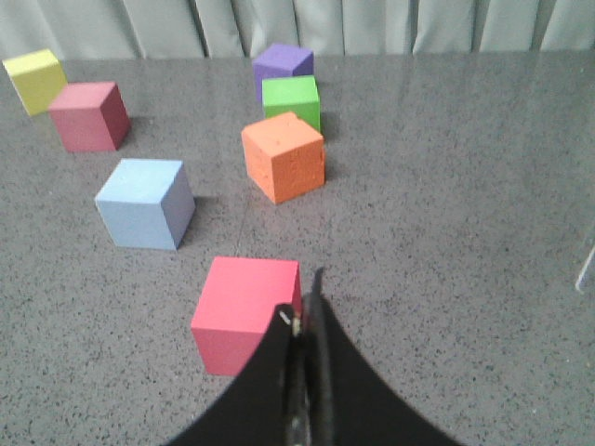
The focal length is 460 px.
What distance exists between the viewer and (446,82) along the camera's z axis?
63.0 cm

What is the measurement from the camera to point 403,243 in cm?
41.1

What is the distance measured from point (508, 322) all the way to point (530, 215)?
13.0 centimetres

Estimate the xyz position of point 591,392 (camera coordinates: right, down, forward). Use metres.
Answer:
(0.196, 0.119, 0.304)

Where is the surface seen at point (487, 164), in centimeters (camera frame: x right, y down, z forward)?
(20.5, -5.0, 48.9)

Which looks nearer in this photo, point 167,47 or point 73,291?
point 73,291

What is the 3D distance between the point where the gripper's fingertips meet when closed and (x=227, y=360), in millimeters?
211

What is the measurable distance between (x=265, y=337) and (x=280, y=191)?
36.0cm

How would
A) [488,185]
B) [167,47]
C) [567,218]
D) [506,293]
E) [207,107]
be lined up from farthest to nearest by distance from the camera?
[167,47], [207,107], [488,185], [567,218], [506,293]

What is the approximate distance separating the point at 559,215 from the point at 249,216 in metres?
0.290

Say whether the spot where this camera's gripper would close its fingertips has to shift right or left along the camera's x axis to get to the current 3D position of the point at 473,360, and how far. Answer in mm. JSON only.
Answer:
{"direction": "right", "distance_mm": 123}

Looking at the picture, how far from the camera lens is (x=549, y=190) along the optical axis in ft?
1.487

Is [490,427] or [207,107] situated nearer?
[490,427]

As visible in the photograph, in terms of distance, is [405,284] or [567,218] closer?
[405,284]

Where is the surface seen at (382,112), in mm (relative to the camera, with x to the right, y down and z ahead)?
(111, -126, 580)

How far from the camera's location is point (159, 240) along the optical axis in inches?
16.35

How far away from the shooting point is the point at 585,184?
45.6cm

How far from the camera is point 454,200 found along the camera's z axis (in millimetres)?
450

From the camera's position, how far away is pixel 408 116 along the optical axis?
1.867 feet

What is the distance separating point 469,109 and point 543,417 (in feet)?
1.270

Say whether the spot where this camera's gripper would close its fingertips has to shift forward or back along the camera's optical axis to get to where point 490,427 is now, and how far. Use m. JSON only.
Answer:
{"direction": "forward", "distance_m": 0.174}

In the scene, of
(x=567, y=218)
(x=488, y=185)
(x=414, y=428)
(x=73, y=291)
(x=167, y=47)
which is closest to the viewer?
(x=414, y=428)

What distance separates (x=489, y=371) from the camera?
0.319 metres

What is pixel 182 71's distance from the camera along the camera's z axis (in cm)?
70.4

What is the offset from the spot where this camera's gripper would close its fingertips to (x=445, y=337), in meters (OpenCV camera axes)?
(0.108, 0.061, 0.223)

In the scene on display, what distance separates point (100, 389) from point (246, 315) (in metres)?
0.126

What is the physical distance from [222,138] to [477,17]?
1.368 ft
